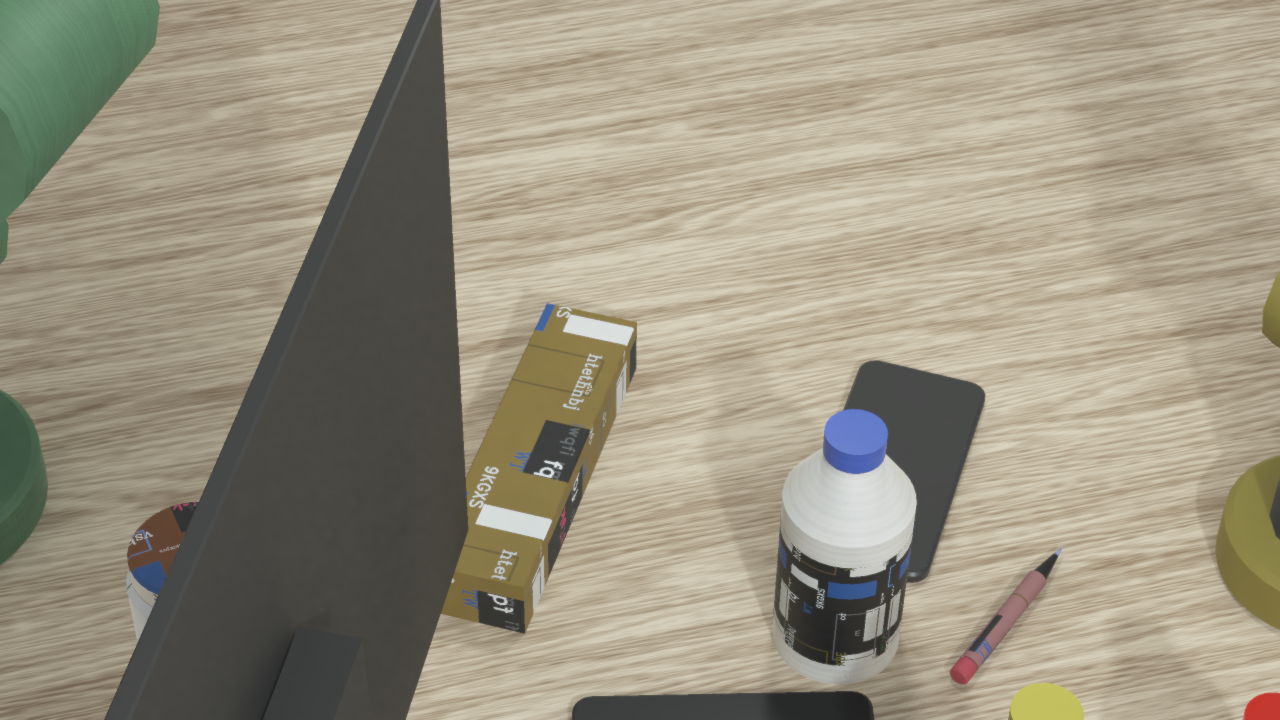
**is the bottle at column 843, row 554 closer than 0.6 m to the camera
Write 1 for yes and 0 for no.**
0

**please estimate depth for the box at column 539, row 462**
1.35 m

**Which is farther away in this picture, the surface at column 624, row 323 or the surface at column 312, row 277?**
the surface at column 624, row 323

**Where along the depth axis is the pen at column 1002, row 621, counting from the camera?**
1.32 m

